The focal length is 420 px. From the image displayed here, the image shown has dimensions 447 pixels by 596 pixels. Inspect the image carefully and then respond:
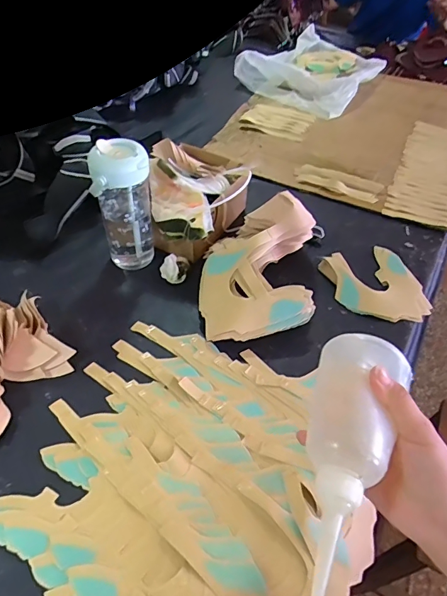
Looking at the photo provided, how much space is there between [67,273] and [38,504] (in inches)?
15.26

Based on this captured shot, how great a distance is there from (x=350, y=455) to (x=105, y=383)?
1.349 feet

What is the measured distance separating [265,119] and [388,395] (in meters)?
1.024

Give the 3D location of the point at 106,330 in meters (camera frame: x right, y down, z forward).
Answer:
(-0.184, 0.051, 0.662)

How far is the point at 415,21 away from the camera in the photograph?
5.338ft

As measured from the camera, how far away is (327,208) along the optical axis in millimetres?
884

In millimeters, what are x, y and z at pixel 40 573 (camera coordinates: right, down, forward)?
(-191, 288, 441)

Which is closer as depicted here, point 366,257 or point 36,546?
point 36,546

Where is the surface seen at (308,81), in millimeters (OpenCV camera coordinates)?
(248, -633, 1232)

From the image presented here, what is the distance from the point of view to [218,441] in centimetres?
54.4

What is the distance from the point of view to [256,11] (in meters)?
1.627

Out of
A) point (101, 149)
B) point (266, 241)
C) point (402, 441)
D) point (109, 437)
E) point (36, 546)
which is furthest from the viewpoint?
point (266, 241)

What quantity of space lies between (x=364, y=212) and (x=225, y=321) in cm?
45.3

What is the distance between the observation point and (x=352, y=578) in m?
0.471

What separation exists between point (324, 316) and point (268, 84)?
0.865 metres

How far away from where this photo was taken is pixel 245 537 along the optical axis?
469 mm

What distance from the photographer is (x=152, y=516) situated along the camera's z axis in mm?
478

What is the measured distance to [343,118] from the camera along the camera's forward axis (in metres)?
1.149

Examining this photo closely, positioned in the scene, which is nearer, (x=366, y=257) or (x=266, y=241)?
(x=266, y=241)

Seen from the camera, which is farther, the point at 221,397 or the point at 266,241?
the point at 266,241

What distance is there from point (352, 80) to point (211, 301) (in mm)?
917

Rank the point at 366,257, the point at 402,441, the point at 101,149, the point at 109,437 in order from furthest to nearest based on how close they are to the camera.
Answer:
the point at 366,257 → the point at 101,149 → the point at 109,437 → the point at 402,441

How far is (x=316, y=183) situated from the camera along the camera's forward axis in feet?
3.119
